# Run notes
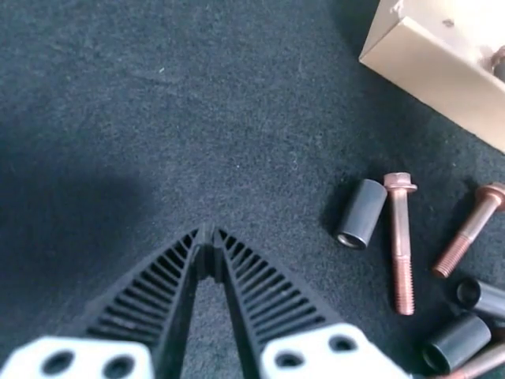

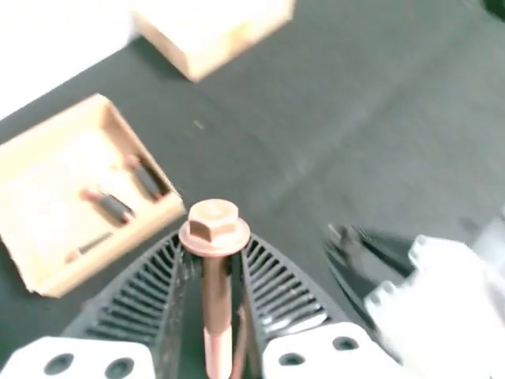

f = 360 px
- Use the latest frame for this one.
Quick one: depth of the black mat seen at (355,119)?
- 20.2 in.
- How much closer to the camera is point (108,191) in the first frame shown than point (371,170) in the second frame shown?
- 12.5 in.
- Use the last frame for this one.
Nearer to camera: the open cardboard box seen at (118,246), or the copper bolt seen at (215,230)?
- The copper bolt.
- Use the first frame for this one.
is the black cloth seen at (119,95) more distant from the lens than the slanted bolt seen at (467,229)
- No.
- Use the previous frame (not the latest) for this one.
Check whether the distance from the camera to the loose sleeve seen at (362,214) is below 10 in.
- Yes.
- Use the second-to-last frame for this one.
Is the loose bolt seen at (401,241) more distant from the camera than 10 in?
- No.
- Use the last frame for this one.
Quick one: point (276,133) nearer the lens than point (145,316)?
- No.
